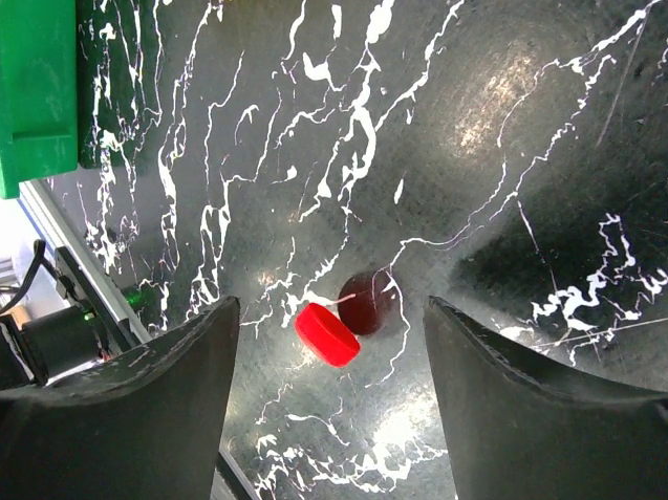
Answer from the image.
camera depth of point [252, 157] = 8.4 inches
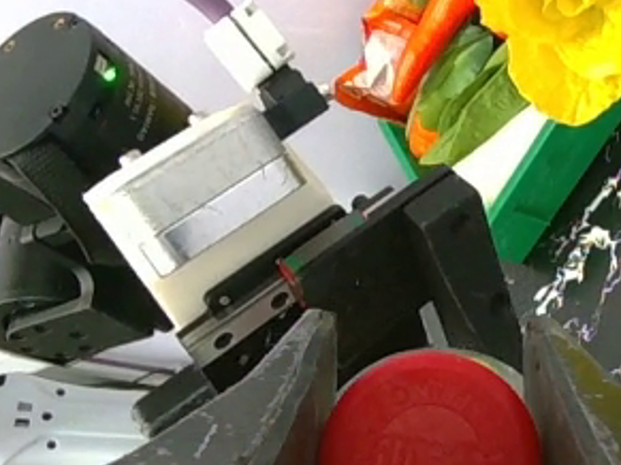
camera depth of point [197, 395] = 9.9 inches
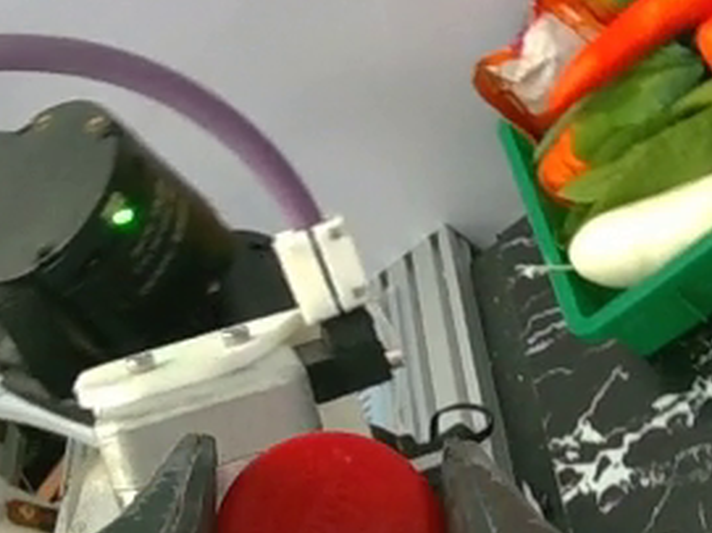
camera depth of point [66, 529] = 36.3 inches
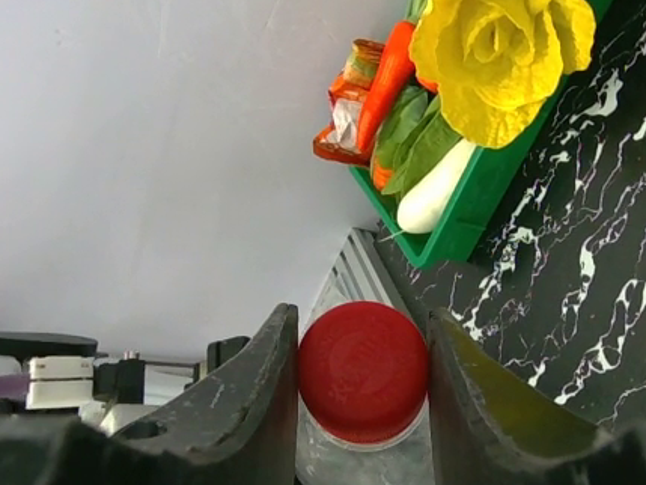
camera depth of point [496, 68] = 18.0 inches
